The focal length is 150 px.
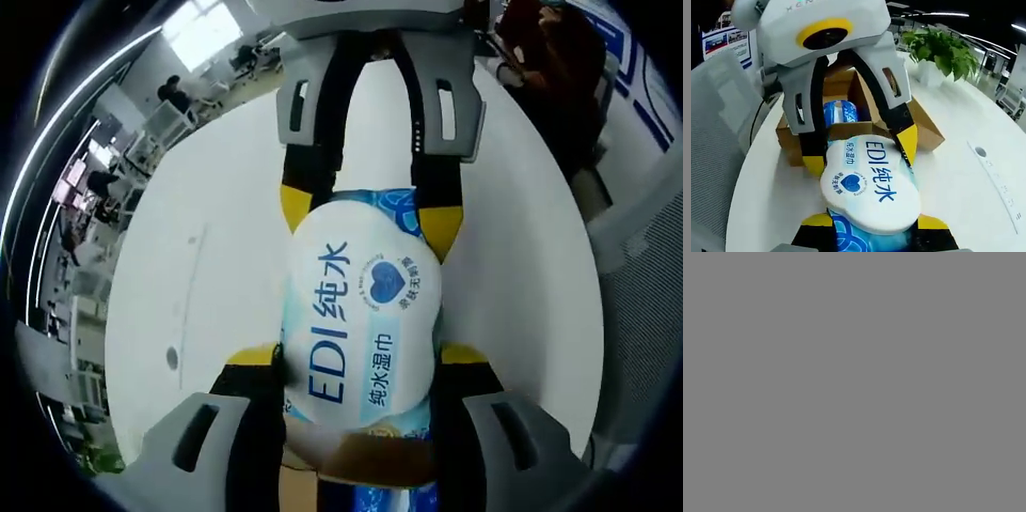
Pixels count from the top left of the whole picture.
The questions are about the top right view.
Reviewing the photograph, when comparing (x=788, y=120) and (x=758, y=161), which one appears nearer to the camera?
(x=788, y=120)

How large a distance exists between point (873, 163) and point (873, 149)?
1.7 centimetres

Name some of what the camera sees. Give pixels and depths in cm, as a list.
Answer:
- wipes pack (870, 187): 9.4 cm
- white table (959, 182): 22.8 cm
- open shoe box (854, 117): 30.3 cm

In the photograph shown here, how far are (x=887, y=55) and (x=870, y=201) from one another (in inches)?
4.22

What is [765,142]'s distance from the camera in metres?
0.306

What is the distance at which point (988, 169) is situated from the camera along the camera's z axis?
249 mm

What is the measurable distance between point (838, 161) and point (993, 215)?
0.313m

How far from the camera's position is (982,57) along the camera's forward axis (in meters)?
3.773

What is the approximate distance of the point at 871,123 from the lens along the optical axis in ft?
0.721

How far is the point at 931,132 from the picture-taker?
0.785ft

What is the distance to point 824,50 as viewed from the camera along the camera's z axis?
9.0cm

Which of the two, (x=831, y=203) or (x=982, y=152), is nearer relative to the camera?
(x=831, y=203)

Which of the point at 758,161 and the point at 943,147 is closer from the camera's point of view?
the point at 758,161

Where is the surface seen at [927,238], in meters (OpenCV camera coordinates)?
(0.037, 0.062, 0.058)

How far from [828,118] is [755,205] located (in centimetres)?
21.0

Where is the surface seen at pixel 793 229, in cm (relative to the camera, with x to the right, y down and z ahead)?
(-10.2, 14.5, 16.2)

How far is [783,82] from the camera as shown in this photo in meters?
0.109

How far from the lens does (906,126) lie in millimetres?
125
